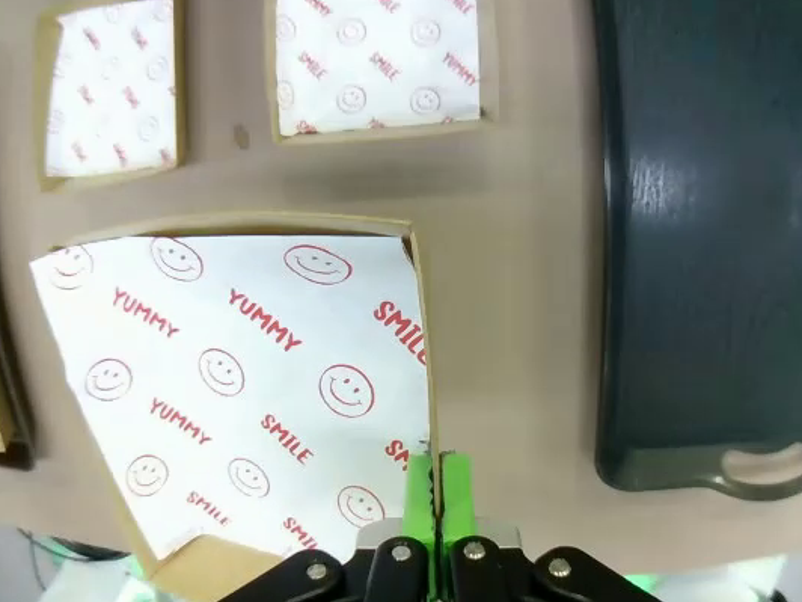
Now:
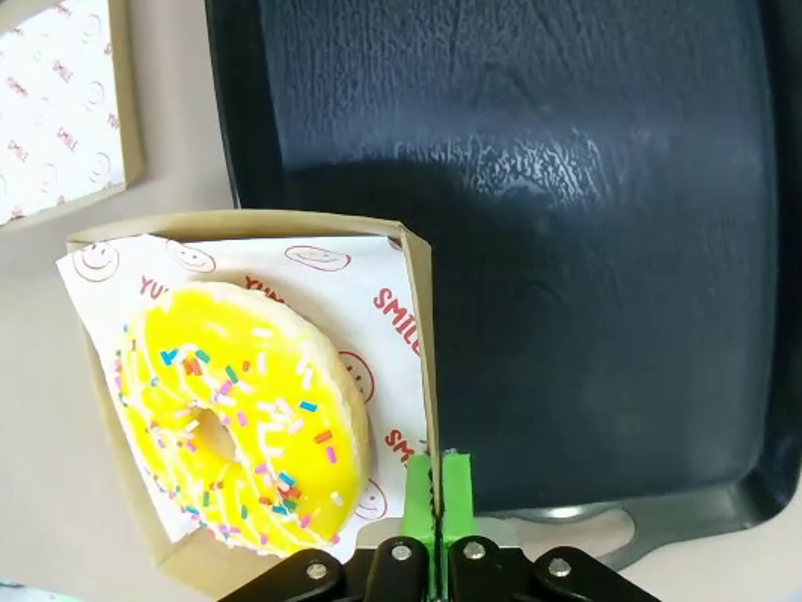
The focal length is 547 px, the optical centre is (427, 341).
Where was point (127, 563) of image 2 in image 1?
hidden
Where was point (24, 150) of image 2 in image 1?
[322, 66]
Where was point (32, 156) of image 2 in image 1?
[333, 73]
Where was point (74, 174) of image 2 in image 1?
[392, 101]
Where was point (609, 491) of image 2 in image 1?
[798, 428]
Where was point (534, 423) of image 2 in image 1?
[764, 368]
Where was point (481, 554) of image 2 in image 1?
on the gripper
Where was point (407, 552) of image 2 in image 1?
on the gripper
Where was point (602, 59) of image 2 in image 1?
out of view
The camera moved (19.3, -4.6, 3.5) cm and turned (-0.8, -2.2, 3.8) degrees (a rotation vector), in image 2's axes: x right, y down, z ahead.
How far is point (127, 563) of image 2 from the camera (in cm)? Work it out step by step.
Same point in image 1: hidden, so can't triangulate
Depth ≈ 38.5 cm
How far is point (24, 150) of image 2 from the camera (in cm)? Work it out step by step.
Same point in image 1: (322, 66)
Lens distortion: too large to triangulate
Depth ≈ 26.6 cm
